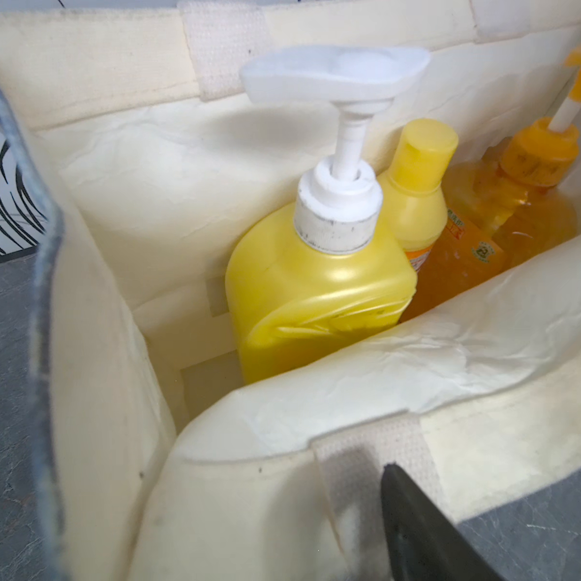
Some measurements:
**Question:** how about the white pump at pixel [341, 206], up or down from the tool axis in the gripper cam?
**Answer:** Up

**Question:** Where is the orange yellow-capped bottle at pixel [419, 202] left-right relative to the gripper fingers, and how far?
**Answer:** Right: 7.6 centimetres

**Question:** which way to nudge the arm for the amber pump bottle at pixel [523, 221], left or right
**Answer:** Right

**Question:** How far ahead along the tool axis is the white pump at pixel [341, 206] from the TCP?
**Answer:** Approx. 6.2 centimetres

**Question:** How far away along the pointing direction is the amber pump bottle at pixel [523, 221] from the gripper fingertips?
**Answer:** Approx. 15.3 centimetres

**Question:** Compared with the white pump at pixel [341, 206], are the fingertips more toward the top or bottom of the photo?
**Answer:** Bottom

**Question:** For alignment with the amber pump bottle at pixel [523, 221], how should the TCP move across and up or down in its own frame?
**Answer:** Right: 16.4 centimetres, up: 3.0 centimetres

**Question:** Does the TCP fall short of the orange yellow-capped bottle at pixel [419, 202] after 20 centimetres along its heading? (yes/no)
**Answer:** No

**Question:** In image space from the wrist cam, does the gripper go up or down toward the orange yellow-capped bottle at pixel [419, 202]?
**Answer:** Up

